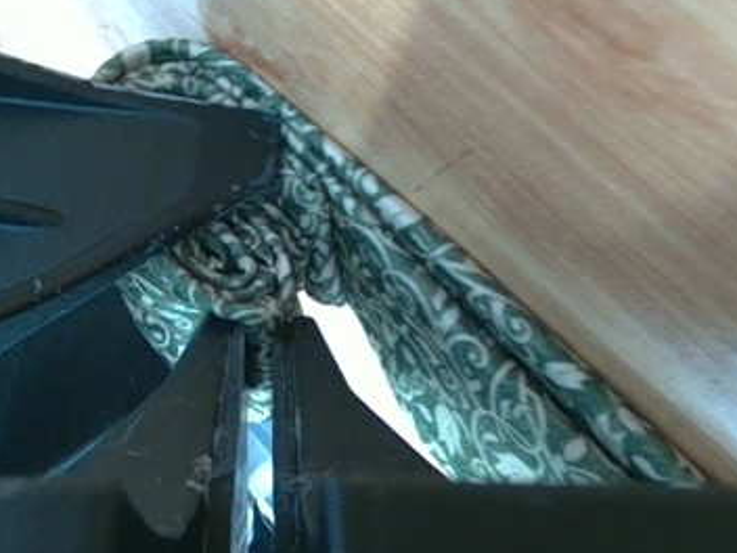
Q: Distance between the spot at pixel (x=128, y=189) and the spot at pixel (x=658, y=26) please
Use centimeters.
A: ~8.1 cm
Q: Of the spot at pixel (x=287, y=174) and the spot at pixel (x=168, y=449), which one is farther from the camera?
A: the spot at pixel (x=287, y=174)
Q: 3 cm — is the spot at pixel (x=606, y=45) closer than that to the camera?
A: nope
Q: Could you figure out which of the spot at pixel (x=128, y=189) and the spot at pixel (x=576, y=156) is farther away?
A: the spot at pixel (x=128, y=189)
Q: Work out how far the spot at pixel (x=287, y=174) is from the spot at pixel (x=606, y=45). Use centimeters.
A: ~7.0 cm
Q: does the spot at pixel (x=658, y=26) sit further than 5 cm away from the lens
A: yep
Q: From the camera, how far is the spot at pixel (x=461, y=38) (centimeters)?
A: ~8.9 cm
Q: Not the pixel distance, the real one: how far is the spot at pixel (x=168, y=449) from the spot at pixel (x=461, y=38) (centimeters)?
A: ~4.9 cm
